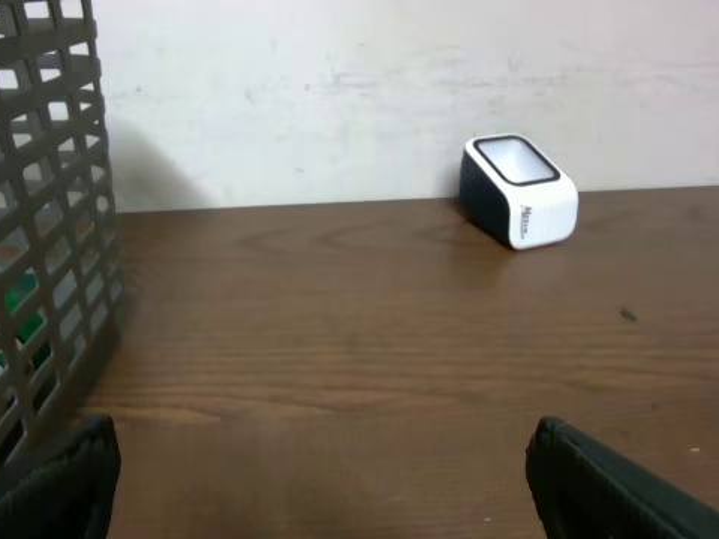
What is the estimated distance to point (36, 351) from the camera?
26.8cm

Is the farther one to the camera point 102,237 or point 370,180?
point 370,180

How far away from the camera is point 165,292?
43.6cm

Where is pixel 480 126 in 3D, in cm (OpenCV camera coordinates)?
(14.4, -17.3, 60.1)

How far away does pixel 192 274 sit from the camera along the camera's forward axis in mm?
465

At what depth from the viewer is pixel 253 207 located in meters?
0.600

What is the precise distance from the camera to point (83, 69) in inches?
10.67

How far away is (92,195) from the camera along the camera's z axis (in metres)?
0.300

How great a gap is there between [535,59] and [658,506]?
0.596 meters

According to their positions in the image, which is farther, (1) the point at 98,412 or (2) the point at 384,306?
(2) the point at 384,306

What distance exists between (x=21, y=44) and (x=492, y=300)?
1.251 feet

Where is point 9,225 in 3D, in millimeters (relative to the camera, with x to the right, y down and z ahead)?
(-163, -21, 212)

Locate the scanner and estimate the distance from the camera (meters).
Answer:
(520, 192), 0.497 meters

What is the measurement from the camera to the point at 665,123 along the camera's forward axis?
2.096ft

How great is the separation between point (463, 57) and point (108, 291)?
447 millimetres

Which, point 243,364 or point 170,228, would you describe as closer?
point 243,364

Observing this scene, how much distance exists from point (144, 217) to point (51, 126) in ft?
1.116

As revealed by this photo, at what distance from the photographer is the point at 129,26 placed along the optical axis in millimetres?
481
